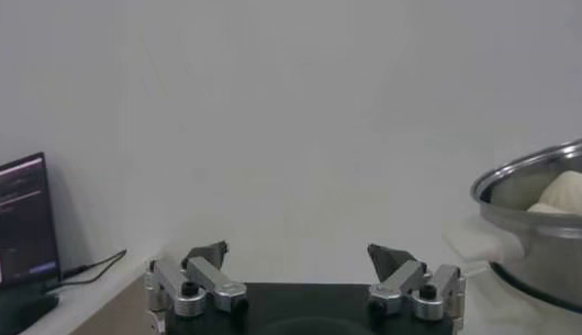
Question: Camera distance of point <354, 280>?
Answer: The depth is 68.9 centimetres.

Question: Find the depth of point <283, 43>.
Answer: 66.4 centimetres, roughly.

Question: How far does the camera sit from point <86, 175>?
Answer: The camera is 73.0 centimetres from point <86, 175>.

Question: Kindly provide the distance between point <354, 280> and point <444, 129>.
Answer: Around 32.4 centimetres, point to point.

